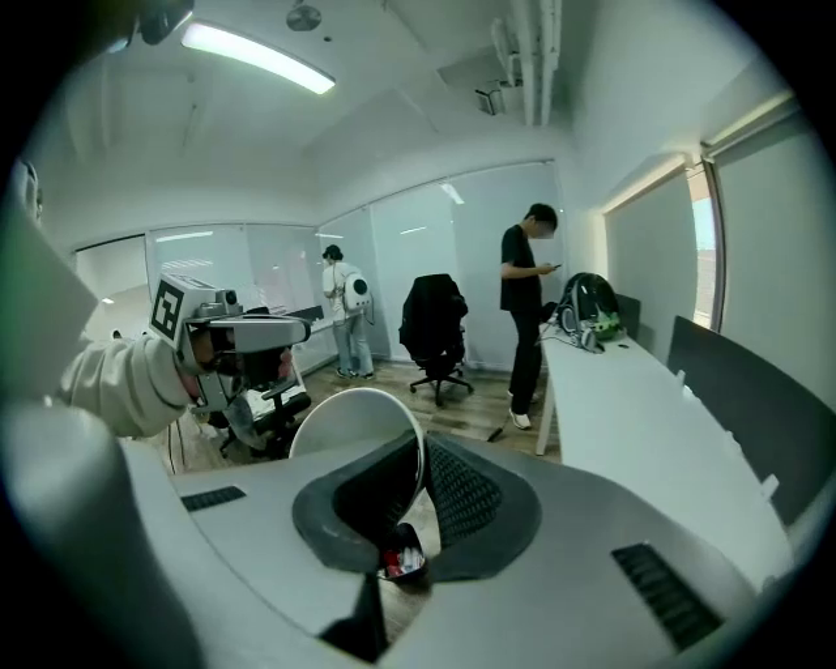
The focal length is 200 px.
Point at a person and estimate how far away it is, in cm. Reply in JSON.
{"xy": [528, 303], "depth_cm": 136.2}
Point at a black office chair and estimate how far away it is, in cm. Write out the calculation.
Position in the image: (436, 327)
Opposite edges: (399, 341), (462, 337)
Apparent size = sqrt((462 - 399)^2 + (341 - 337)^2) = 63 px
Real size: about 51.2 cm
Depth = focal length * real size / apparent size = 200 * 51.2 / 63 = 162.5 cm
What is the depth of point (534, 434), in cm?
127.2
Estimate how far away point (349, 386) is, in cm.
229.1
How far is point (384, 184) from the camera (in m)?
2.036
